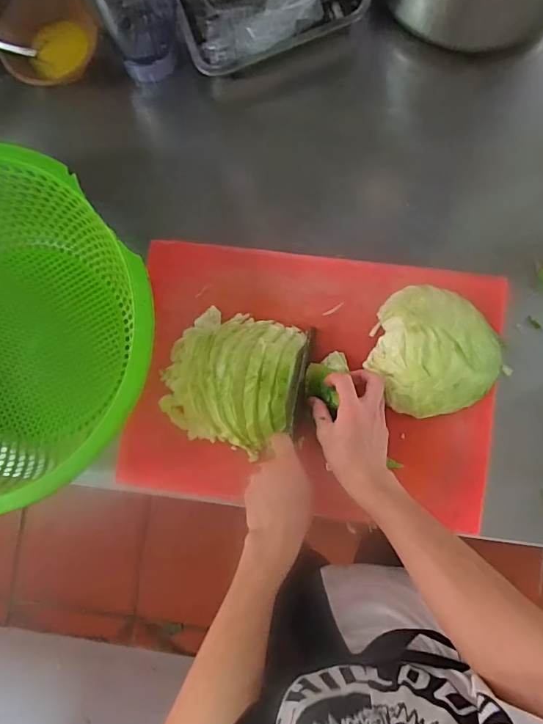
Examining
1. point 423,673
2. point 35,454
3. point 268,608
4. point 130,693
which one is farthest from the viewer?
point 130,693

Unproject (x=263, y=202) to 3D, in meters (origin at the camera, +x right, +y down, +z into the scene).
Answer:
(-0.012, -0.236, 0.680)

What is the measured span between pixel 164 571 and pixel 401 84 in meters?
1.488

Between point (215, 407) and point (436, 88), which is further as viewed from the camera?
point (436, 88)

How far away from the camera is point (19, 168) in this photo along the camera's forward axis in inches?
22.37

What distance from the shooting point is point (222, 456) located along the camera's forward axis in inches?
24.40

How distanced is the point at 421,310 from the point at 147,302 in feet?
1.061

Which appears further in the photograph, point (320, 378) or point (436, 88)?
point (436, 88)

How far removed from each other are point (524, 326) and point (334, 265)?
28.5 cm

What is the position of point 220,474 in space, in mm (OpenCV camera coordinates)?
(-72, 161, 620)

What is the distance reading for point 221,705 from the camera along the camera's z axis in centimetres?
36.4

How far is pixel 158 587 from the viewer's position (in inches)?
58.08

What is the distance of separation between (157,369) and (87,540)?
48.05 inches

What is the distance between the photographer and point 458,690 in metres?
0.355

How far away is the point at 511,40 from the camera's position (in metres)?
0.690

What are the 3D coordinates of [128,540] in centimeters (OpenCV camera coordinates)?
(-50.2, 63.1, 152.0)

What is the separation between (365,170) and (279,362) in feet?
1.583

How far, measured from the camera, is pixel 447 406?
563 mm

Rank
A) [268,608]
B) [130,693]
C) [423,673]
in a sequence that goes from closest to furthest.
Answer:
[423,673] → [268,608] → [130,693]

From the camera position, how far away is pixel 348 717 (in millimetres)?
327

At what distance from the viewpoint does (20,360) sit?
2.268 feet

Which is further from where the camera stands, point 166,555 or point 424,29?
point 166,555

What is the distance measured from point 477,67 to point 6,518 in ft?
6.027
